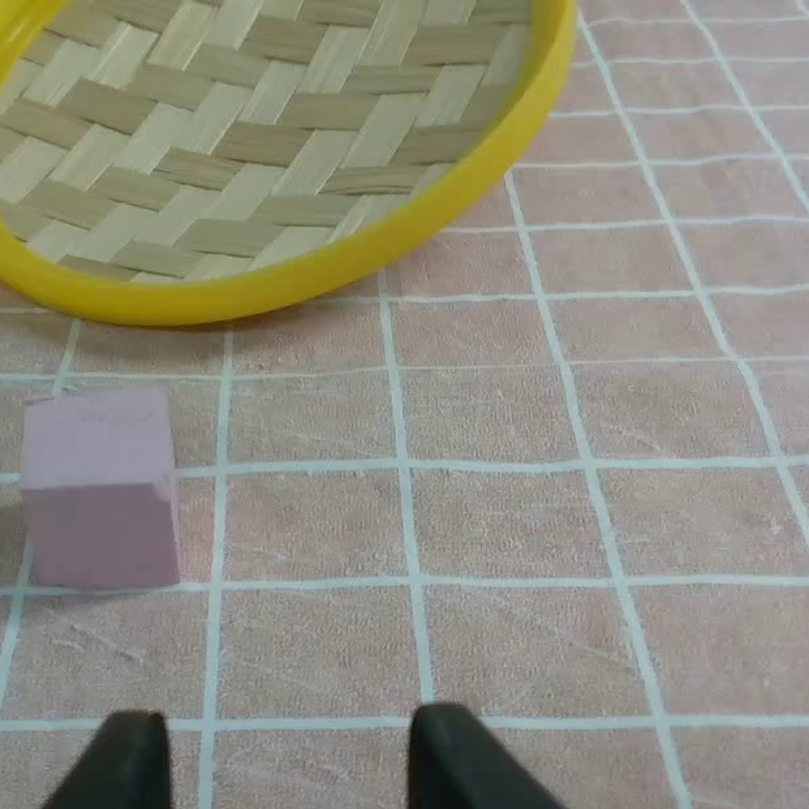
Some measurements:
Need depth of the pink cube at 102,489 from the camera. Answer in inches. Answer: About 10 inches
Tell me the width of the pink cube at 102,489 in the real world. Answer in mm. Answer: About 34 millimetres
